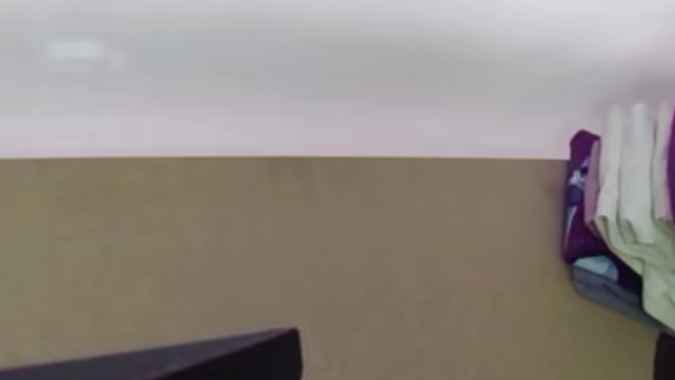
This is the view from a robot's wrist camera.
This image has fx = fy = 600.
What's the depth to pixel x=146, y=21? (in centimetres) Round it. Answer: 44 cm
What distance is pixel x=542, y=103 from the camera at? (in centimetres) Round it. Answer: 66 cm
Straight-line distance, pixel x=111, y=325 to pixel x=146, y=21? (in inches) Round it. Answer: 9 in
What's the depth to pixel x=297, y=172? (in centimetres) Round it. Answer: 52 cm
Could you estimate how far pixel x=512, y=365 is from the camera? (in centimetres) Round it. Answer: 51 cm
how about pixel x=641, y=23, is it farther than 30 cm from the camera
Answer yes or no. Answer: Yes
